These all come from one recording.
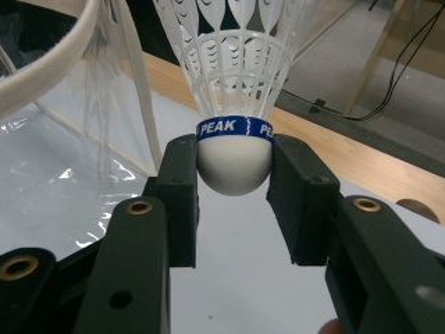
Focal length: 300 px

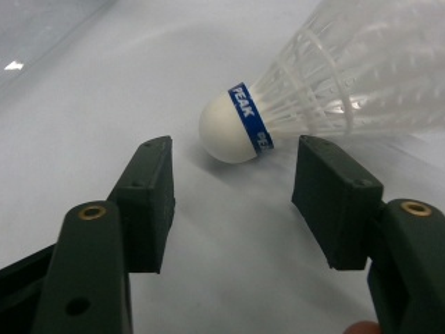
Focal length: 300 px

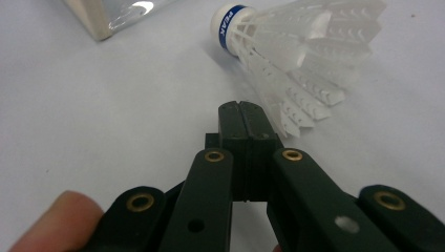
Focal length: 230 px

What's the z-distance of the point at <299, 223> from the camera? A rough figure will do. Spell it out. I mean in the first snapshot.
Eight centimetres.
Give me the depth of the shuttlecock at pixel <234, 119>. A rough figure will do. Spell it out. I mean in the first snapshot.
Ten centimetres.
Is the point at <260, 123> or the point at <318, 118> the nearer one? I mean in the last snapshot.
The point at <260, 123>.
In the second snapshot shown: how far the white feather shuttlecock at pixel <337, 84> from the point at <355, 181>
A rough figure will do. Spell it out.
Four centimetres.
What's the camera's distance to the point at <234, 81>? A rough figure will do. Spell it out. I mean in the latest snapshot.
Thirteen centimetres.
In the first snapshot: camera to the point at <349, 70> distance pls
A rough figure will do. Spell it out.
One hundred ninety-one centimetres.
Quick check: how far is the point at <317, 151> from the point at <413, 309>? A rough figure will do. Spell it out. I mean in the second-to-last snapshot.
Four centimetres.
